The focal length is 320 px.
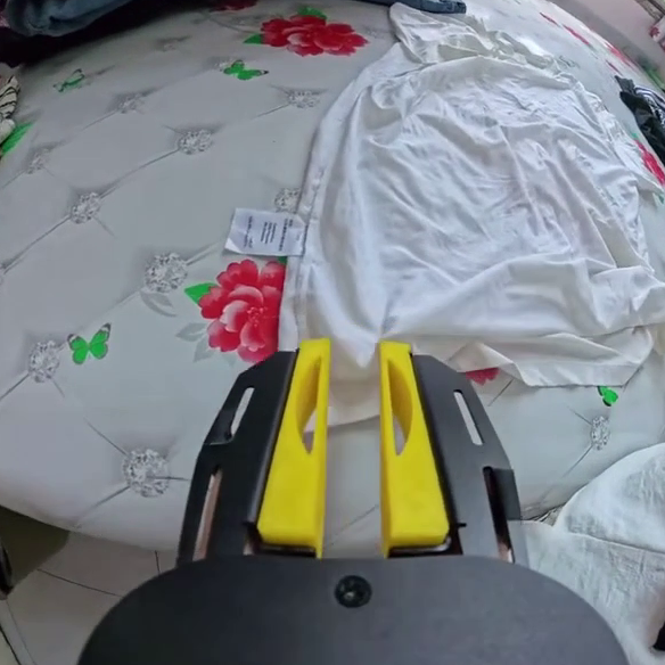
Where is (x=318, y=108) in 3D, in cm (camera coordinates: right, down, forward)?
(-1.8, -22.9, 28.4)

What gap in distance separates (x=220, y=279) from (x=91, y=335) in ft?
0.35

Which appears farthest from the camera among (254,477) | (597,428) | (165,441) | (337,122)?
(337,122)

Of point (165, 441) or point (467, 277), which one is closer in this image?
point (165, 441)

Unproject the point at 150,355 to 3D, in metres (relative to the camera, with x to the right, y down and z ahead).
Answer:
(-0.126, 0.015, 0.203)

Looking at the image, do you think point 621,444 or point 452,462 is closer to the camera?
point 452,462

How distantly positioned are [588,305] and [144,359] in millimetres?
394

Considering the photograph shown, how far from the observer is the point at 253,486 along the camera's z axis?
0.07 m

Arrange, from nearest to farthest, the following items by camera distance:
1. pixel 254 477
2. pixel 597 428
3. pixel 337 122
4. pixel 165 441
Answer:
pixel 254 477, pixel 165 441, pixel 597 428, pixel 337 122

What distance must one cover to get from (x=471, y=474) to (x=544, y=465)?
0.22 m

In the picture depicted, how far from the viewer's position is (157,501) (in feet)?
0.58

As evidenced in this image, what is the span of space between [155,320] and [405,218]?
0.21 metres

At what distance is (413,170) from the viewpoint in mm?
274

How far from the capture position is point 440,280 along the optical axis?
25.1 cm

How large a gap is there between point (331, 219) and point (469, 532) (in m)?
0.23

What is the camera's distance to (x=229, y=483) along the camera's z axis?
0.228ft

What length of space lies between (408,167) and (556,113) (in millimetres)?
369

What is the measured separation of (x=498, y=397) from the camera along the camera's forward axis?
0.752 feet

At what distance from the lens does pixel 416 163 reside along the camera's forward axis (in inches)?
10.96

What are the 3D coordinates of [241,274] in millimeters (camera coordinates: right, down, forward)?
(-66, -42, 229)

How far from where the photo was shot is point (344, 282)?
235 mm

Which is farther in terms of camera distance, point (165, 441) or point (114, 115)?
point (114, 115)

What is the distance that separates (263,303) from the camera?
22.5 cm
